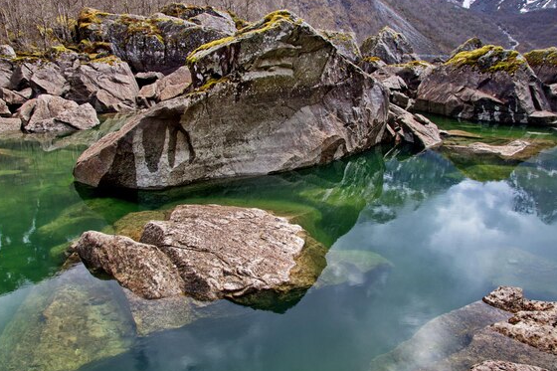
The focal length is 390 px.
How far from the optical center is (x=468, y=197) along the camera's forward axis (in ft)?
44.9

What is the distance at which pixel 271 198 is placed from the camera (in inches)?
491

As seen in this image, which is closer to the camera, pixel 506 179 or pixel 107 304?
pixel 107 304

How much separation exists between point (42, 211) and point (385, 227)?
33.1 ft

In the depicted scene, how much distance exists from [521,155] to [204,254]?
18009mm

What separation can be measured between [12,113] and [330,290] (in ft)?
93.1

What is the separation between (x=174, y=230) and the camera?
7.91 metres

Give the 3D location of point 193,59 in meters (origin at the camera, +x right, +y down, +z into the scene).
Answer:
(-2.99, -4.42, 13.57)

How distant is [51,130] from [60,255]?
19.0 meters

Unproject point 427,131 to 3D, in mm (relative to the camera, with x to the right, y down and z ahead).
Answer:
(8182, -2952, 21593)

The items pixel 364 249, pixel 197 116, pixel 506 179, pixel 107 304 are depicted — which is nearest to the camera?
pixel 107 304

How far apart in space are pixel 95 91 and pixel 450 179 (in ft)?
91.2

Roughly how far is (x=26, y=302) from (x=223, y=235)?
12.4 ft

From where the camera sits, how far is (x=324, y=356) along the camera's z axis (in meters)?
5.79

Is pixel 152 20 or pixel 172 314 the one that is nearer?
pixel 172 314

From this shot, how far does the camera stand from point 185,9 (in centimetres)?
5000

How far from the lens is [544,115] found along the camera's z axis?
93.6 feet

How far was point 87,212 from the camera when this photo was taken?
11.1m

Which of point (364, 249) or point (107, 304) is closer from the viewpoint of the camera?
point (107, 304)

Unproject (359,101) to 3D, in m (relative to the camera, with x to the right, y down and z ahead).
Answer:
(3.54, -3.66, 17.13)

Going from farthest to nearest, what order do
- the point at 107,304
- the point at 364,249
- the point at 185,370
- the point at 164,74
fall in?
the point at 164,74
the point at 364,249
the point at 107,304
the point at 185,370

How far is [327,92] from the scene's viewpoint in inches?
623

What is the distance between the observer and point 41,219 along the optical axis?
35.4ft
